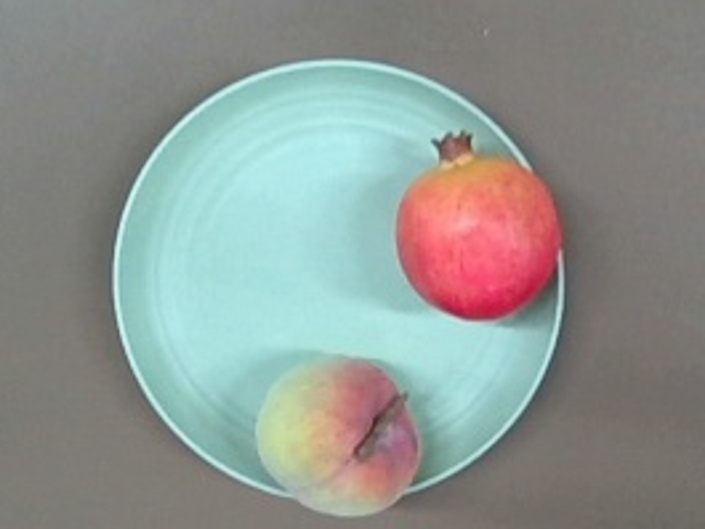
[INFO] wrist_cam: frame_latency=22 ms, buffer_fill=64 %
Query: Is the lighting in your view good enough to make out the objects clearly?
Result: Yes
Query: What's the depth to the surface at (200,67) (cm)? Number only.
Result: 53.1
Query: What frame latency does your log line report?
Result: The reported frame latency is 22 ms.
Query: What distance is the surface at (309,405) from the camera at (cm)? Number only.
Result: 48.3
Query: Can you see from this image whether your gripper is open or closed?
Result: No, none of my gripper is visible in this image, so I can't tell.
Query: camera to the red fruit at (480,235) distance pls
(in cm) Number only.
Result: 45.6
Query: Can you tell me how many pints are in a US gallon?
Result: 8 pints
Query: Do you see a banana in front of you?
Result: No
